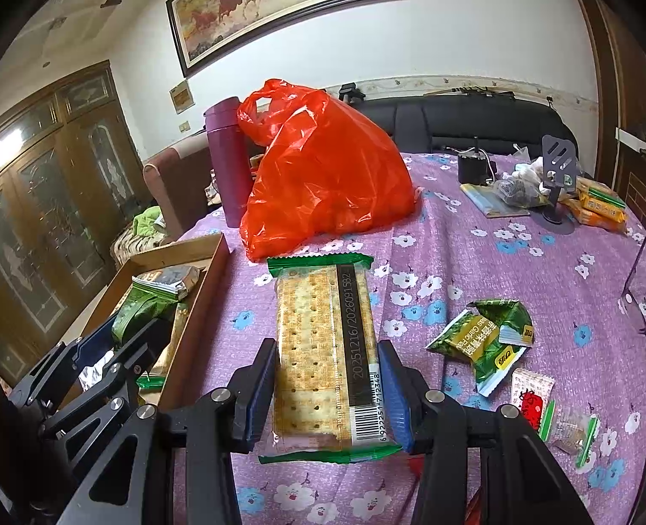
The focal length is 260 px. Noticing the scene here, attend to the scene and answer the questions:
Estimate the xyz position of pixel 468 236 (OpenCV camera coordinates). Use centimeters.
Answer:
(17.4, -3.3, 27.7)

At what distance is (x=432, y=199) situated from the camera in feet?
1.101

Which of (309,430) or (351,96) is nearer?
(309,430)

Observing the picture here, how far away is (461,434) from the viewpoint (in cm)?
5.3

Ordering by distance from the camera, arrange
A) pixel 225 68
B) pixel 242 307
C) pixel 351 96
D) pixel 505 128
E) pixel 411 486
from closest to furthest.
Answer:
pixel 411 486 < pixel 242 307 < pixel 505 128 < pixel 351 96 < pixel 225 68

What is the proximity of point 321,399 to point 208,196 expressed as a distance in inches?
57.82

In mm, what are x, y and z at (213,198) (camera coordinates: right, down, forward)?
(-607, -361, 1328)

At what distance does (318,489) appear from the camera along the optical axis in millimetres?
119

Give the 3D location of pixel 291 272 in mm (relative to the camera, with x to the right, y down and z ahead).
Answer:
(-17, 5, 141)

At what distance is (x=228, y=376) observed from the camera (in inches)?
8.10

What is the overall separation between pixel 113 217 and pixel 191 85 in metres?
1.813

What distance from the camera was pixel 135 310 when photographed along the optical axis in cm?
12.9

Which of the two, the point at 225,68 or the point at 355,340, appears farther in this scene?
the point at 225,68

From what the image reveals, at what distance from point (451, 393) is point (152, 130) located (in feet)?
11.076

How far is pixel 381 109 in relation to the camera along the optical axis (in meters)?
1.258

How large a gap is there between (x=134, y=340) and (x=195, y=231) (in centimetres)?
41.4

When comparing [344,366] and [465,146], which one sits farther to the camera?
[465,146]

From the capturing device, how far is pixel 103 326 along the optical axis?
0.128 metres

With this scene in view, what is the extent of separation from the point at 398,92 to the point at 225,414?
1.705 metres

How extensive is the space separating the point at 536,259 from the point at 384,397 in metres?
0.257

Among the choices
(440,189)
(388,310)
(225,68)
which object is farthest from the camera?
(225,68)

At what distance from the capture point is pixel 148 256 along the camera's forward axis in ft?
1.214

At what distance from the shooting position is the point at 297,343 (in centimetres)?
11.2
